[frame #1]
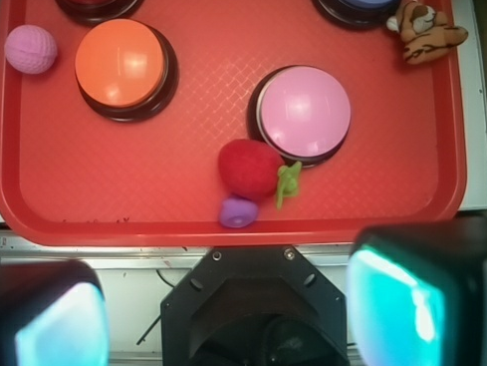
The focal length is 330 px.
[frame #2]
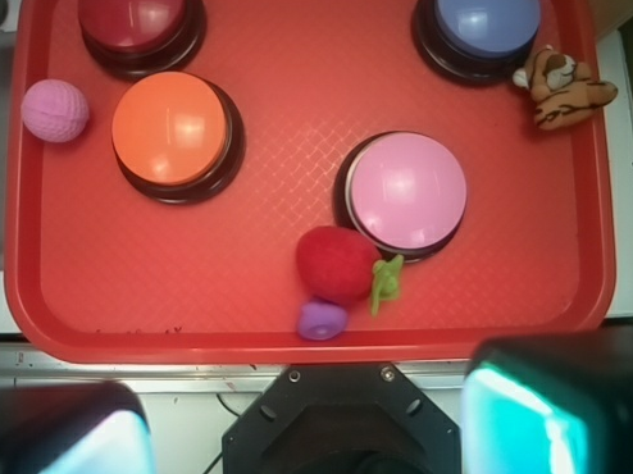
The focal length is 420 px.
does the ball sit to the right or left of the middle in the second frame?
left
